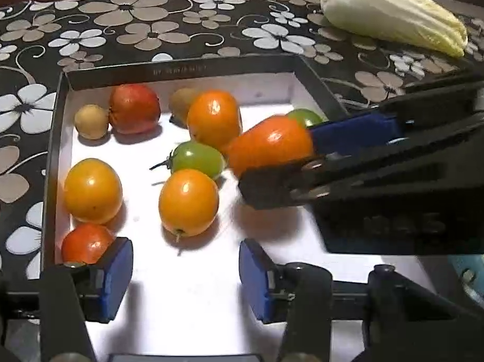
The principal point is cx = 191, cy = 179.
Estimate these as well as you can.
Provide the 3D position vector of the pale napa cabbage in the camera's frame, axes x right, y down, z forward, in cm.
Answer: (19.1, -16.8, 36.9)
